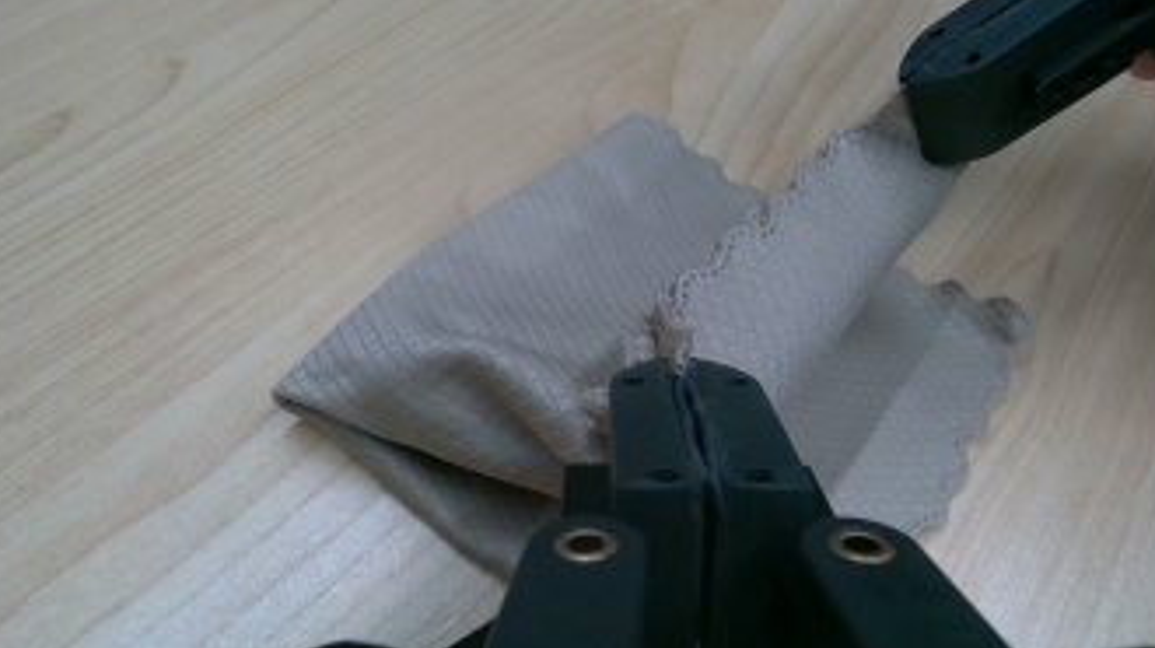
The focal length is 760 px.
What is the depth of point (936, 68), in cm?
14.4
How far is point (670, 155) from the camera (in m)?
0.211
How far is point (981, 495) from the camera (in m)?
0.167
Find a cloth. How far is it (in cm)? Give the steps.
Position in the image: (561, 338)
Edges: (286, 374), (1014, 301)
Size in pixels = √((1014 − 286)² + (374 − 301)²) = 732 px
True size ≈ 16.9 cm
Distance from the camera = focal length × true size ÷ size in pixels = 760 × 16.9 ÷ 732 = 17.5 cm
